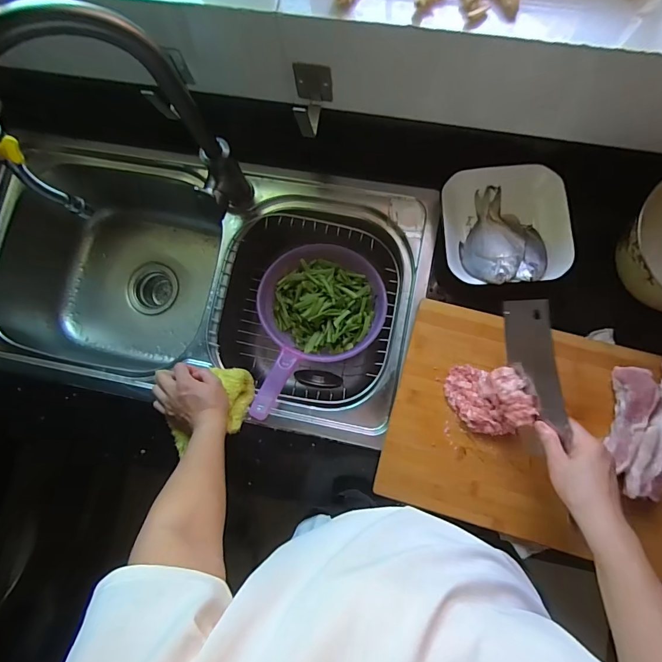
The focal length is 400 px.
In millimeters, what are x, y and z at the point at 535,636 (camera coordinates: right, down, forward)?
(141, 213, 279)

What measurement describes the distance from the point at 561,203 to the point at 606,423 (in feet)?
1.03

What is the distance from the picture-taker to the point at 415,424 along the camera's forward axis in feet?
1.88

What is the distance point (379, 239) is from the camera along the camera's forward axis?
67.6 cm

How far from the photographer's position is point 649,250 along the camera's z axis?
0.53 m

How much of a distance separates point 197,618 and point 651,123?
0.78 m

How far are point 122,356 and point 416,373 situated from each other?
2.024ft

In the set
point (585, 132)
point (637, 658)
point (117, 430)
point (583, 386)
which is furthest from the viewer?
point (117, 430)

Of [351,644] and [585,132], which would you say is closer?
[351,644]

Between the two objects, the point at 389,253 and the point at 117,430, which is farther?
the point at 117,430

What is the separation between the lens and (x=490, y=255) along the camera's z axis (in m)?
0.60

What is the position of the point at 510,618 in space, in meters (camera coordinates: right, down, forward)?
(0.132, 0.213, 0.297)

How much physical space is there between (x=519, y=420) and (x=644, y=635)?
0.22 meters

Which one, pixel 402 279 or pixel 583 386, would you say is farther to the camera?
pixel 402 279

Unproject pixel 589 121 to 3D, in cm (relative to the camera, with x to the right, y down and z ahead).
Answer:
(38.4, -31.2, 61.5)

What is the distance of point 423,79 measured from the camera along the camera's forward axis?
2.087 feet

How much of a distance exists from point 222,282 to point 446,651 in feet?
1.86

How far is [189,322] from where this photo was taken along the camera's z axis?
846mm

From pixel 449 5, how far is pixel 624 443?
1.879 ft

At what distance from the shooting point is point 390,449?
0.58m

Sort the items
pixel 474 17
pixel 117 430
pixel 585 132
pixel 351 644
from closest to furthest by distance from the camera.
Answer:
pixel 351 644, pixel 474 17, pixel 585 132, pixel 117 430

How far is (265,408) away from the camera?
2.006 ft

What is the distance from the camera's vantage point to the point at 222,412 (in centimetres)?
56.2
